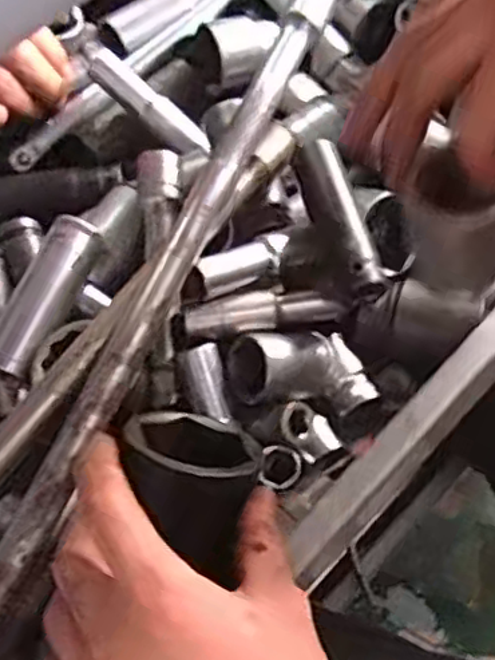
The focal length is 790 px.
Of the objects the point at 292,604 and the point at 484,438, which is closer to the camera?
the point at 292,604

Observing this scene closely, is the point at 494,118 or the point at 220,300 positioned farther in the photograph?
the point at 220,300

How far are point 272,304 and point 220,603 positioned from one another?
0.152 metres

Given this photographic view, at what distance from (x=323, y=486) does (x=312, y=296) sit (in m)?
0.088

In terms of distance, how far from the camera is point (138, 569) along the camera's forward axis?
23.9 centimetres

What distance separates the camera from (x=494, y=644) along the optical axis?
700 millimetres

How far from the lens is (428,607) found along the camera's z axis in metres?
0.723

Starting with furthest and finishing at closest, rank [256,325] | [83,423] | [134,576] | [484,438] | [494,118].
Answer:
[484,438] > [256,325] > [83,423] > [494,118] > [134,576]

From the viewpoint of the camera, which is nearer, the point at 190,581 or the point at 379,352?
the point at 190,581

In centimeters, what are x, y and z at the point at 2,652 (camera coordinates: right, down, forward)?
(-10.5, 13.8, 33.8)

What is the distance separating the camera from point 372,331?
371 millimetres

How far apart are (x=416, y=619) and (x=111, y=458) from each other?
53.9 cm

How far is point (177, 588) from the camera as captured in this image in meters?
0.239

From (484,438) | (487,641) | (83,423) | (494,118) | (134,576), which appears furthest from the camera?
(487,641)

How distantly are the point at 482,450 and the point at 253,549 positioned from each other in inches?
12.95

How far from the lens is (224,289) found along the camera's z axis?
0.358 m

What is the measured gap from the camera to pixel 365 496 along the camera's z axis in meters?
0.309

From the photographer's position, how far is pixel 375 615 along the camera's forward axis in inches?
27.90

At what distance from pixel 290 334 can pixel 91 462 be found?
12.4 cm

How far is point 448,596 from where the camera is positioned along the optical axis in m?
0.727

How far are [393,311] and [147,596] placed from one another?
18.7 cm

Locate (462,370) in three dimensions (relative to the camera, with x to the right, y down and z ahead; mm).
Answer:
(91, 17, 329)

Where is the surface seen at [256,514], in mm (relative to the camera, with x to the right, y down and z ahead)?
(3, 69, 291)
